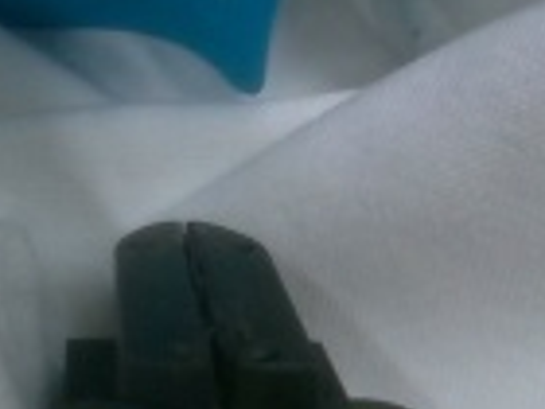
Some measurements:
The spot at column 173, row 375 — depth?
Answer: 7.6 cm
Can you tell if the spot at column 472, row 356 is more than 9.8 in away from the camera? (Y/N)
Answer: N
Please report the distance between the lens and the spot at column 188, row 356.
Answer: 7.8 cm
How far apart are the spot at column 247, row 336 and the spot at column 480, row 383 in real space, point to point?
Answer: 4.7 cm
